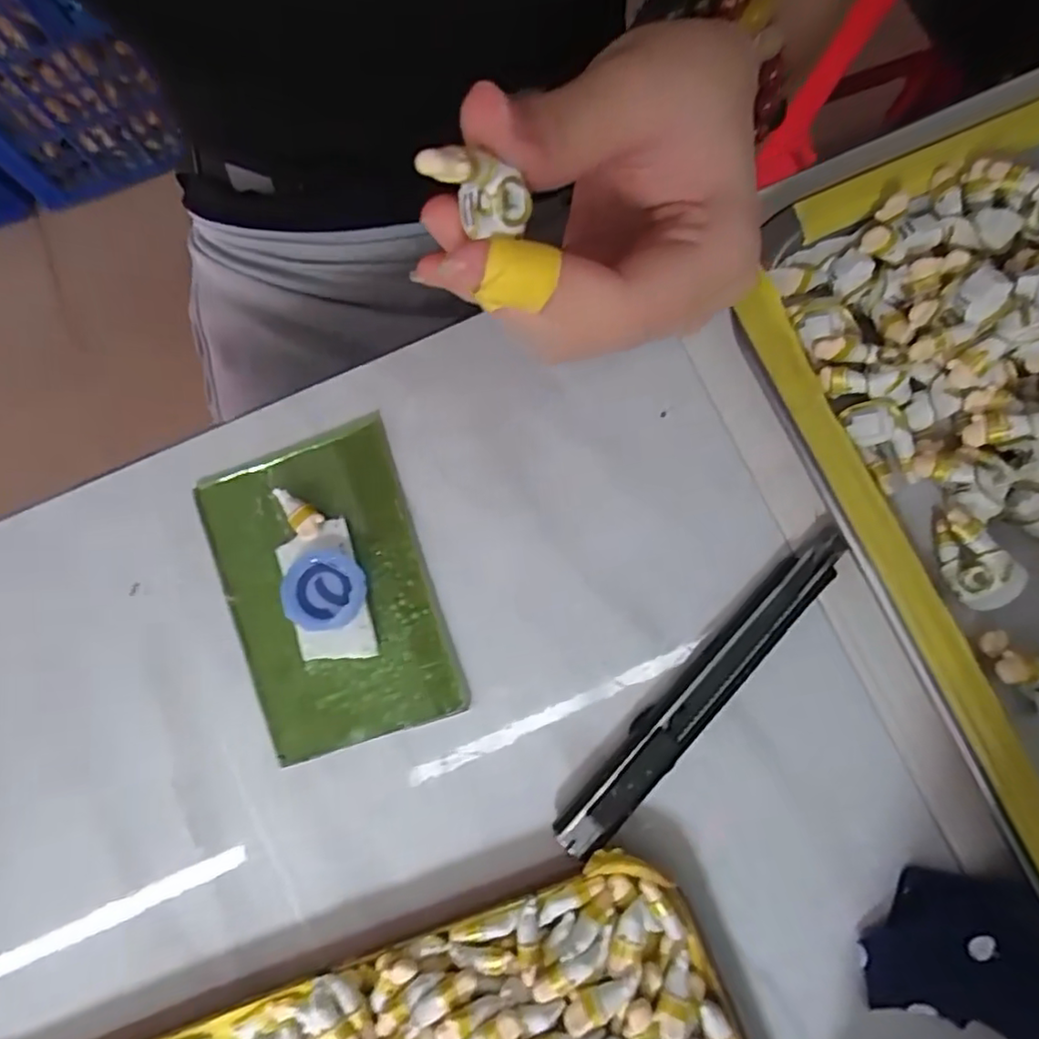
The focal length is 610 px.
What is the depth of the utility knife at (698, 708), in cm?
19.9
